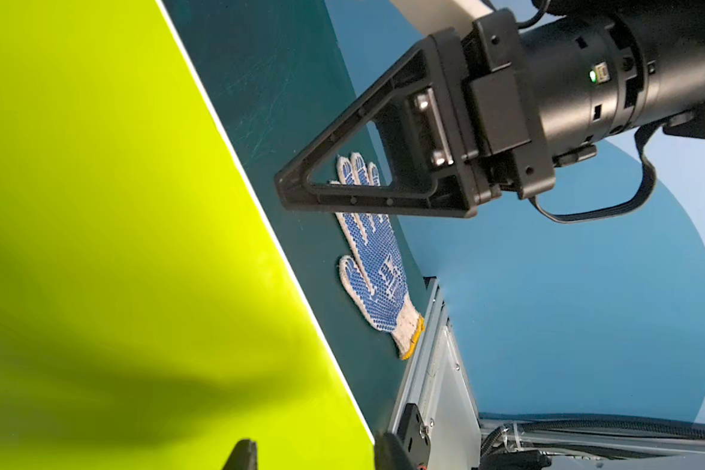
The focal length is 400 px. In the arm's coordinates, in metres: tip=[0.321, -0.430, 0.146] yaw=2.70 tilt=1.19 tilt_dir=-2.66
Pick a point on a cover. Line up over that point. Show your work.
Cover: at (0, 135)
Where the gripper would land: (52, 408)
Error right in the image ≈ -0.071 m
Error up in the image ≈ 0.045 m
Image right, in the arm's axes = (cos(yaw), sin(yaw)) = (cos(2.70), sin(2.70)) = (-0.904, 0.427)
Image up, in the arm's axes = (-sin(yaw), cos(yaw)) = (-0.427, -0.904)
Move = error right · image right + error up · image up = -0.071 · (-0.904, 0.427) + 0.045 · (-0.427, -0.904) = (0.045, -0.071) m
Target = tip + move = (0.321, -0.430) + (0.045, -0.071) = (0.366, -0.501) m
Distance to move = √(0.045² + (-0.071)²) = 0.084 m
Lined up before the move (within 0.02 m)? 0.084 ≥ 0.02, so no
